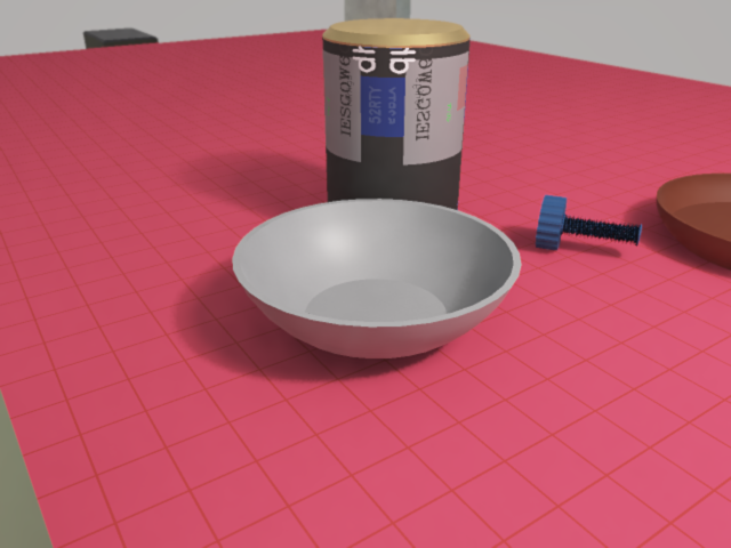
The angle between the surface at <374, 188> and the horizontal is 90°.
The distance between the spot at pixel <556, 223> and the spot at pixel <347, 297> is 0.117 metres.
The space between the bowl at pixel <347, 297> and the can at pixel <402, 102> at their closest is 0.006 metres.
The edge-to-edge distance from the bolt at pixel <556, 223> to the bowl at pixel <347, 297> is 0.050 metres.
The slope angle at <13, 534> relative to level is 90°.
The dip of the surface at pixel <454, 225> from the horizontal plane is 67°.
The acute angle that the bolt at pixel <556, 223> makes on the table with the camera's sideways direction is 22°.
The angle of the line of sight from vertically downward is 62°.
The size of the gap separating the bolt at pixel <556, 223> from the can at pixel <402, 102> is 0.045 metres.
